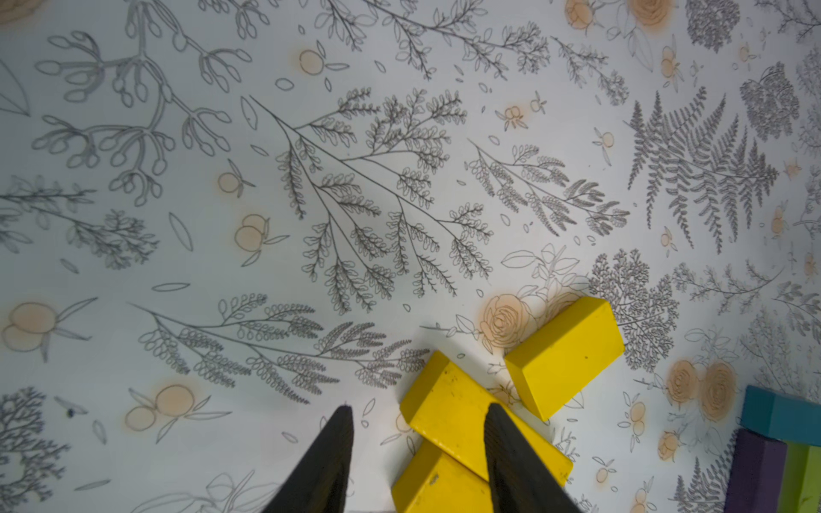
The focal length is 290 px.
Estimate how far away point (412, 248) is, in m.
0.130
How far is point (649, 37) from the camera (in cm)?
17.3
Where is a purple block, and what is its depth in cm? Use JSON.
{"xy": [754, 473], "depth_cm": 20.0}
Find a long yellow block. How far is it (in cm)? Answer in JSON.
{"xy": [571, 349], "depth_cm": 14.3}
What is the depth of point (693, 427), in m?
0.196
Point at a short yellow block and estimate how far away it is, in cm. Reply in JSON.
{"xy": [437, 485], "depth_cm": 12.1}
